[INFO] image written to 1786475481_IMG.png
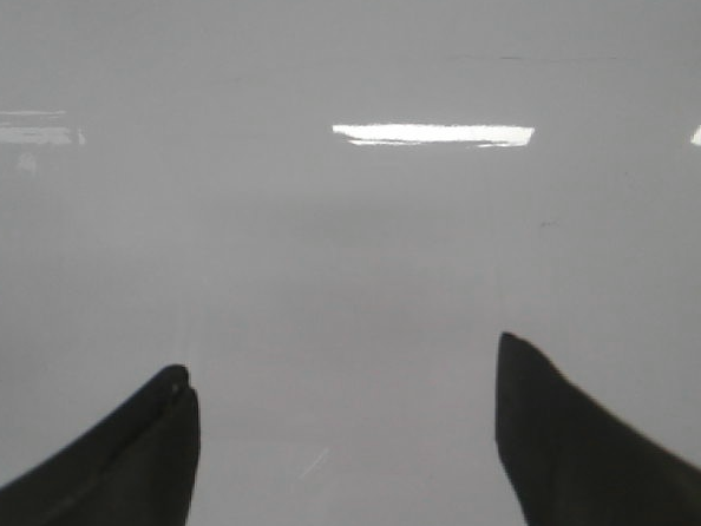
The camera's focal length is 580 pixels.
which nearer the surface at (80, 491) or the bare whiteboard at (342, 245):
the surface at (80, 491)
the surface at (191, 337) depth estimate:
0.39m
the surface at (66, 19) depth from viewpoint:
0.36m
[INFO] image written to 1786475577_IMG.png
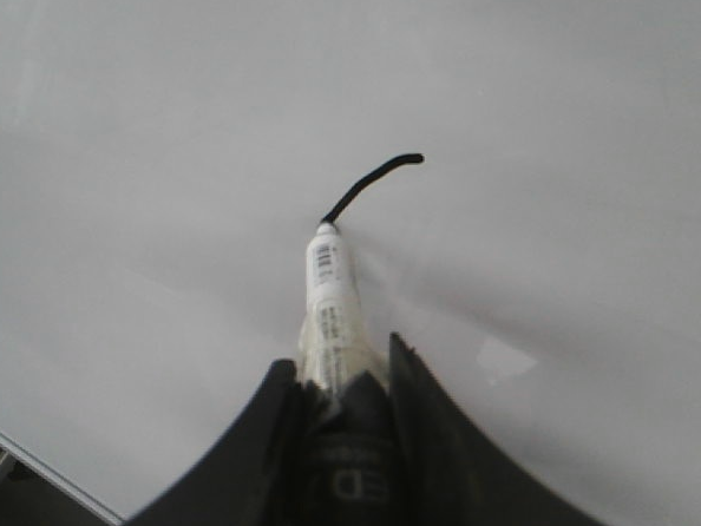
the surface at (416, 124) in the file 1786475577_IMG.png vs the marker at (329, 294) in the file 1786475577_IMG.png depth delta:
0.06m
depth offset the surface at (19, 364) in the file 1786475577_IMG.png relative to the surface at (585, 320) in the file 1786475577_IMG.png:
0.19m
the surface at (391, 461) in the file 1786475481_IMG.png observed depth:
0.39m
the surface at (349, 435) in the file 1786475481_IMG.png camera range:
0.39m
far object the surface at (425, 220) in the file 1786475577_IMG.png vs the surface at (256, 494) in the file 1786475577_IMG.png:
the surface at (425, 220) in the file 1786475577_IMG.png
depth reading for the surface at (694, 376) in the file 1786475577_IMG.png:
0.18m
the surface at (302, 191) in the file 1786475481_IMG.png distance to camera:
0.37m
